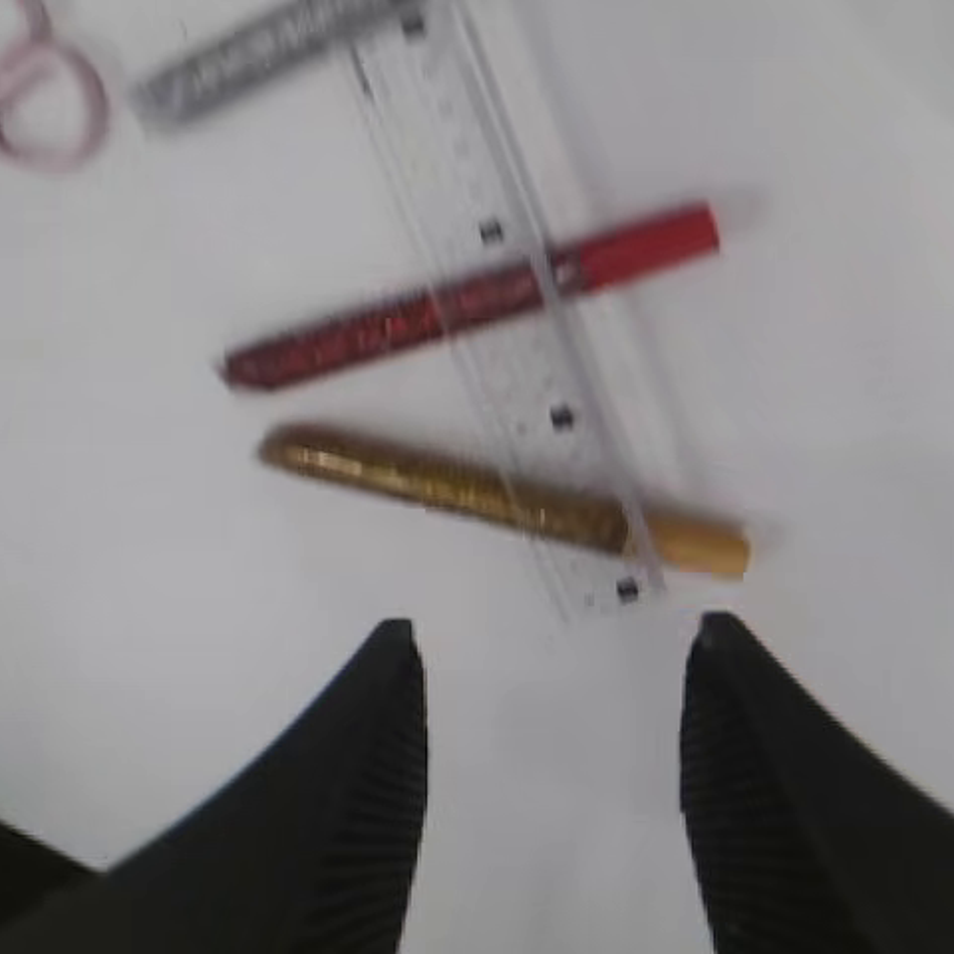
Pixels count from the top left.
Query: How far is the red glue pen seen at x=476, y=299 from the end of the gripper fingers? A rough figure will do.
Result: 13 centimeters
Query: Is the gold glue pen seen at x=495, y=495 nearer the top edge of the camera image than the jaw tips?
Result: yes
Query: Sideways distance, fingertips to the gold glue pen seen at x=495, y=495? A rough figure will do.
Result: 1 centimeter to the left
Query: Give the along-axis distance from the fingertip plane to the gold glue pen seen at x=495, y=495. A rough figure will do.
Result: 12 centimeters
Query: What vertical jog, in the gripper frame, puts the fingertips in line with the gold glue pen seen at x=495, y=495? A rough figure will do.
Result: down: 4 centimeters
